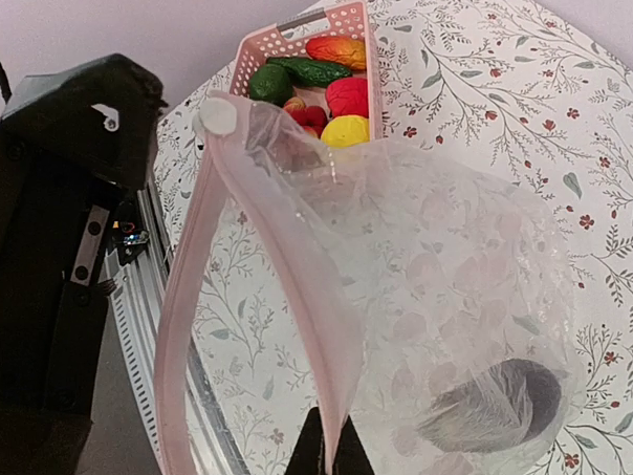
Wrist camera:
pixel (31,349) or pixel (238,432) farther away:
Pixel (238,432)
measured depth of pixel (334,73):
46 cm
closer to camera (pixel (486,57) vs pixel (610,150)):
Pixel (610,150)
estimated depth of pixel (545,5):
40 cm
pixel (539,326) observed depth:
30 cm
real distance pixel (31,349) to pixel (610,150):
51 cm
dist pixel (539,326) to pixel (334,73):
40 cm
